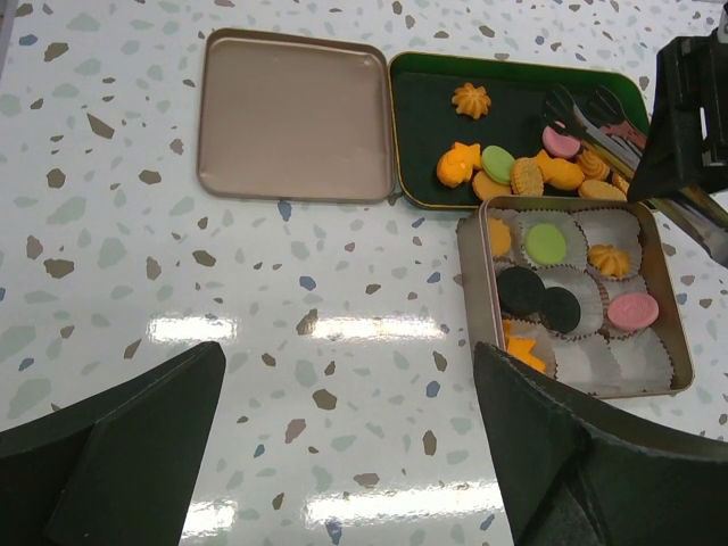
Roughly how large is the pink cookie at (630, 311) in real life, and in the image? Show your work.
True size ≈ 4.5 cm
Edge pixels: (609, 317), (657, 305)
Size in the image = √((657 - 609)² + (317 - 305)²) = 49 px
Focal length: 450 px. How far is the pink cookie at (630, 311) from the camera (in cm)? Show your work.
Distance = focal length × true size / size in the image = 450 × 4.5 / 49 = 41.3 cm
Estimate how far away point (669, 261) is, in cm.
49.1
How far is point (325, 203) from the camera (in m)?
0.425
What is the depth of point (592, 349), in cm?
41.9
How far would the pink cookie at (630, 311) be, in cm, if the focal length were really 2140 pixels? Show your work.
Distance = focal length × true size / size in the image = 2140 × 4.5 / 49 = 196.5 cm
